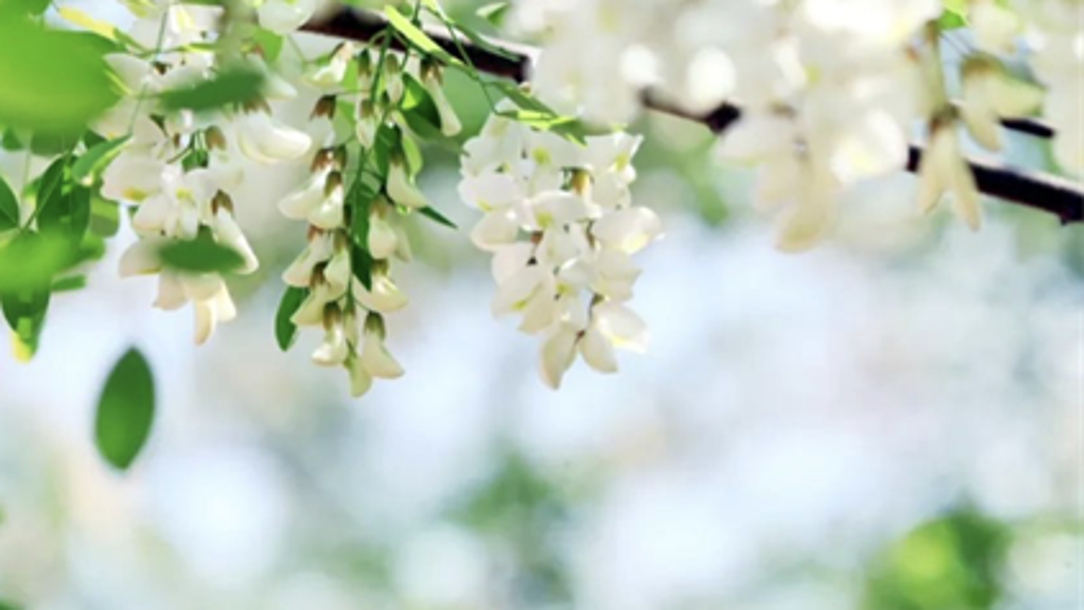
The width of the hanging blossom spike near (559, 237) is 48 mm.
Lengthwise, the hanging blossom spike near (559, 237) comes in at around 82 mm.
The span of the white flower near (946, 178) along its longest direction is 22 mm.
